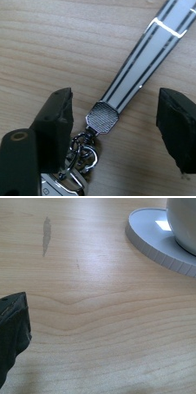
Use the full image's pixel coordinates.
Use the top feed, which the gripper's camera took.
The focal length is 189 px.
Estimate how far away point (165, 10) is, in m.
0.097
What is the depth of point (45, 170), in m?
0.074
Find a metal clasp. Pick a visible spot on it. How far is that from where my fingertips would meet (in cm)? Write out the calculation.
Where the fingertips would meet: pixel (115, 102), depth ≈ 11.2 cm
Metal clasp: pixel (103, 117), depth ≈ 11.4 cm
Forward = object depth − fingertip depth = 11.4 − 11.2 = 0.2 cm
Right of the fingertips ≈ -0.7 cm
Down from the fingertips ≈ 0.9 cm
Distance = √(forward² + right² + down²) = √(0.2² + (-0.7)² + 0.9²) = 1.2 cm
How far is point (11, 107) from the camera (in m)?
0.129
